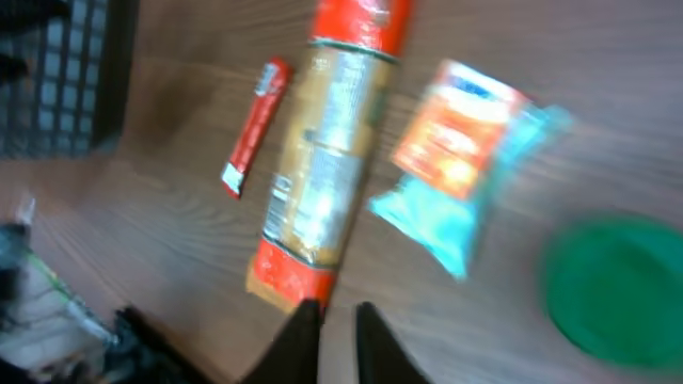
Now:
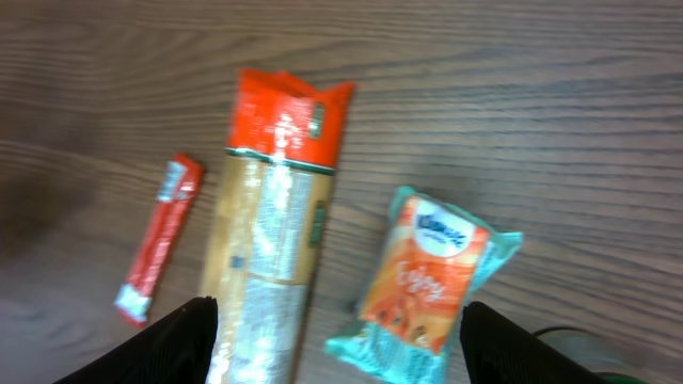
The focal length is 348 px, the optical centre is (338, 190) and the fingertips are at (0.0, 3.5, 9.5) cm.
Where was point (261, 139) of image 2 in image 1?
[336, 29]
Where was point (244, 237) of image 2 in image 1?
[316, 113]
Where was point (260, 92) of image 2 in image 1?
out of view
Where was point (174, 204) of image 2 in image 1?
[267, 97]
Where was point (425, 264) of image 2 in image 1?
[456, 120]
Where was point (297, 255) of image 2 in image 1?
[357, 130]
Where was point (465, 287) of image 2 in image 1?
[493, 142]
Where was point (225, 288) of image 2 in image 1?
[298, 157]
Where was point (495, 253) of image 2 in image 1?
[532, 125]
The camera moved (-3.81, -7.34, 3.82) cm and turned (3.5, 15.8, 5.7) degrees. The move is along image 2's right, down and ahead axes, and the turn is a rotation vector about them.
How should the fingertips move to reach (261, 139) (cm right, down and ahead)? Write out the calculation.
Same point in image 1: (336, 29)
Lens distortion: small
With the camera's turn undone = (336, 29) rotated by (-3.5, -15.8, -5.7) degrees = (223, 53)
Shift in y = 53 - 139 = -86 px
Pixels from centre = 53 - 190 = -137 px
Depth = (focal length * move down - pixels from centre * move ahead) / shift = (348 * (-7.34) - (-137) * 3.82) / (-86) = (-2554.32 - (-523.34)) / (-86) = -2030.98 / (-86) = 23.6 cm
Right of the camera = (x - centre x) * depth / focal length = (261 - 338) * 23.6 / 348 = -5.2 cm
Down from the camera = (y - centre y) * depth / focal length = (139 - 190) * 23.6 / 348 = -3.5 cm
Offset = (right, down, depth) - fingertips = (-5.2, -3.5, 23.6) - (0.0, 3.5, 9.5) = (-5.2, -7.0, 14.1) cm
Between the fingers? no
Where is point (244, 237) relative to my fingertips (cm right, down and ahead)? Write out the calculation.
Same point in image 1: (316, 113)
Lens distortion: small
With the camera's turn undone = (316, 113) rotated by (-3.5, -15.8, -5.7) degrees = (209, 139)
Shift in y = 139 - 237 = -98 px
Pixels from centre = 139 - 190 = -51 px
Depth = (focal length * move down - pixels from centre * move ahead) / shift = (348 * (-7.34) - (-51) * 3.82) / (-98) = (-2554.32 - (-194.82)) / (-98) = -2359.5 / (-98) = 24.1 cm
Right of the camera = (x - centre x) * depth / focal length = (244 - 338) * 24.1 / 348 = -6.5 cm
Down from the camera = (y - centre y) * depth / focal length = (237 - 190) * 24.1 / 348 = 3.3 cm
Offset = (right, down, depth) - fingertips = (-6.5, 3.3, 24.1) - (0.0, 3.5, 9.5) = (-6.5, -0.2, 14.6) cm
Between the fingers? no
